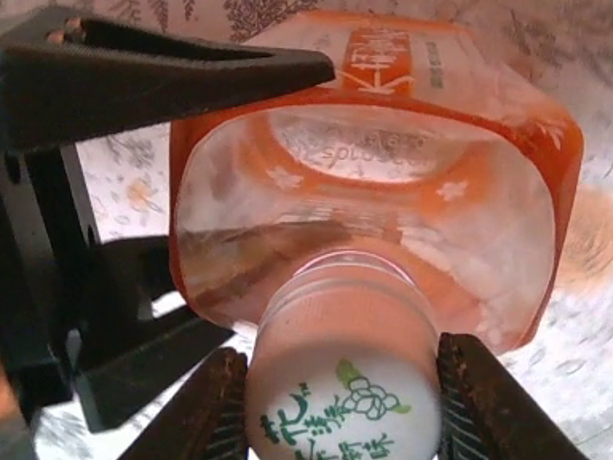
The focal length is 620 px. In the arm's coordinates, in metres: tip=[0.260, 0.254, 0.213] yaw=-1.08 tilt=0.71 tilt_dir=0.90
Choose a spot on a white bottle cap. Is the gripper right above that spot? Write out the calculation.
White bottle cap: pixel (350, 422)
Where the gripper would land: (341, 372)
Gap right in the picture ~ 0.003 m
Gap up in the picture ~ -0.006 m
Picture right, in the arm's axes = (cos(yaw), sin(yaw)) = (cos(-1.08), sin(-1.08)) = (0.471, -0.882)
Picture up, in the arm's axes = (-sin(yaw), cos(yaw)) = (0.882, 0.471)
Move = gap right * picture right + gap up * picture up = 0.003 * (0.471, -0.882) + (-0.006) * (0.882, 0.471) = (-0.004, -0.005) m
Target = tip + move = (0.260, 0.254) + (-0.004, -0.005) = (0.256, 0.249) m
Distance to move = sqrt((-0.004)**2 + (-0.005)**2) = 0.006 m
Lined up (within 0.02 m)? 0.006 < 0.02, so yes
